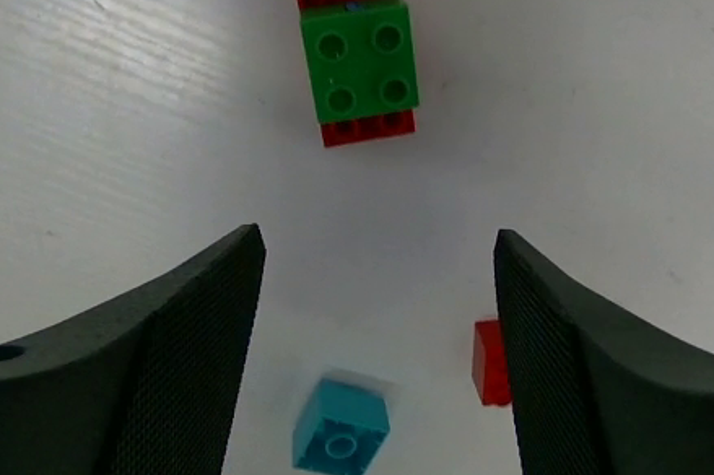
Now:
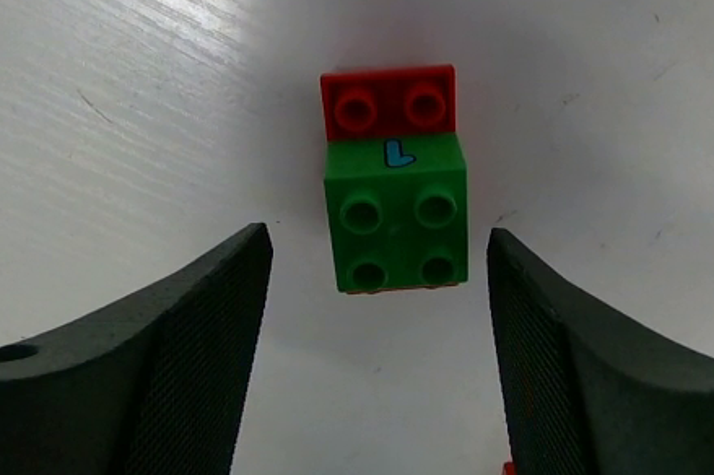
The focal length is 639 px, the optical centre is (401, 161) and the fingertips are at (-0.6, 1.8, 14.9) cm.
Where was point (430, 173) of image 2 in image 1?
[381, 12]
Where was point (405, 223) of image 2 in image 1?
[366, 51]
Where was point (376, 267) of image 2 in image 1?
[346, 92]
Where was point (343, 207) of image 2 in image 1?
[317, 41]
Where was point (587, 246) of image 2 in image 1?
[518, 101]
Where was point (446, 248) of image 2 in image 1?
[399, 71]
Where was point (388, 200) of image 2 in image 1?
[350, 32]
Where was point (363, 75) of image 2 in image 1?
out of view
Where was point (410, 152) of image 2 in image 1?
[364, 4]
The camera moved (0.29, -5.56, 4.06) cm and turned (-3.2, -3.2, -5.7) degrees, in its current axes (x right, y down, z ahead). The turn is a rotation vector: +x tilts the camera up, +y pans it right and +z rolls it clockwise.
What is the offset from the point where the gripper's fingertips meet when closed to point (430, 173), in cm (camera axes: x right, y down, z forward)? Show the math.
Match in image 1: (381, 12)
Lens distortion: small
Without the rotation = (381, 12) rotated by (3.2, 3.2, 5.7) degrees = (434, -26)
Shift in y = -26 - 173 = -199 px
Pixels from centre = -26 - 161 = -187 px
Depth = (focal length * move down - pixels from centre * move ahead) / shift = (639 * (-5.56) - (-187) * 4.06) / (-199) = (-3552.84 - (-759.22)) / (-199) = -2793.62 / (-199) = 14.0 cm
Right of the camera = (x - centre x) * depth / focal length = (430 - 401) * 14.0 / 639 = 0.6 cm
Down from the camera = (y - centre y) * depth / focal length = (173 - 161) * 14.0 / 639 = 0.3 cm
Offset = (right, down, depth) - fingertips = (0.6, 0.3, 14.0) - (-0.6, 1.8, 14.9) = (1.2, -1.5, -0.9) cm
Is that point where the fingertips would close? maybe
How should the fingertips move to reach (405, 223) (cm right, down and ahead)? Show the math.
Match in image 1: (366, 51)
Lens distortion: small
Without the rotation = (366, 51) rotated by (3.2, 3.2, 5.7) degrees = (414, 13)
Shift in y = 13 - 223 = -210 px
Pixels from centre = 13 - 161 = -148 px
Depth = (focal length * move down - pixels from centre * move ahead) / shift = (639 * (-5.56) - (-148) * 4.06) / (-210) = (-3552.84 - (-600.88)) / (-210) = -2951.96 / (-210) = 14.1 cm
Right of the camera = (x - centre x) * depth / focal length = (405 - 401) * 14.1 / 639 = 0.1 cm
Down from the camera = (y - centre y) * depth / focal length = (223 - 161) * 14.1 / 639 = 1.4 cm
Offset = (right, down, depth) - fingertips = (0.1, 1.4, 14.1) - (-0.6, 1.8, 14.9) = (0.7, -0.4, -0.8) cm
Is that point where the fingertips would close? yes
